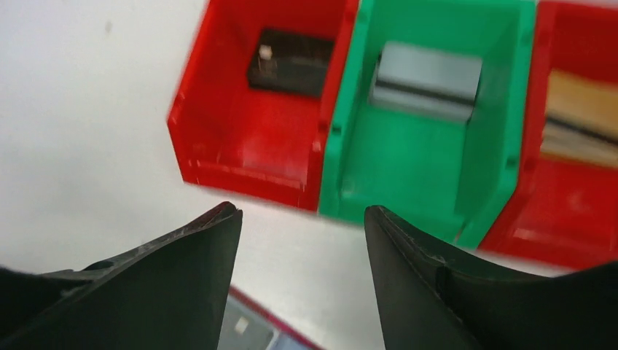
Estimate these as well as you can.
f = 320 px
Question: Relative to the camera, is the surface at (201, 295) nearer than the surface at (549, 219)? True or false?
Answer: True

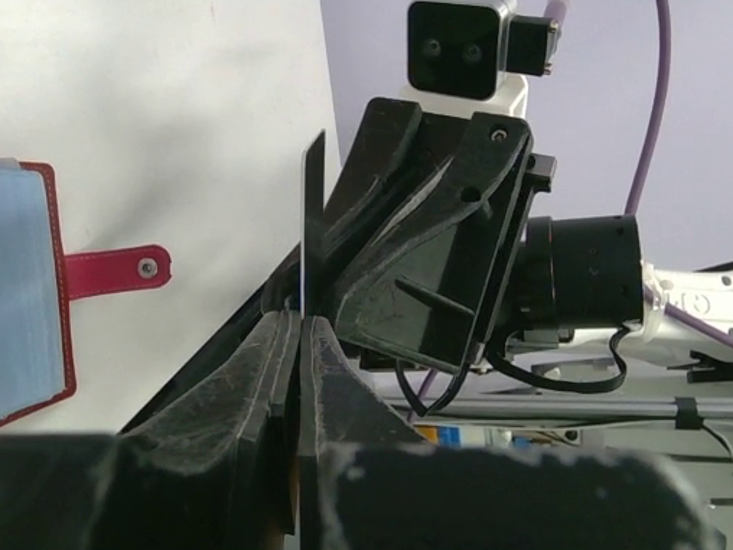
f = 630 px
Question: Relative to the camera, is the surface at (677, 298) nearer than the surface at (326, 218)? True or false?
Answer: False

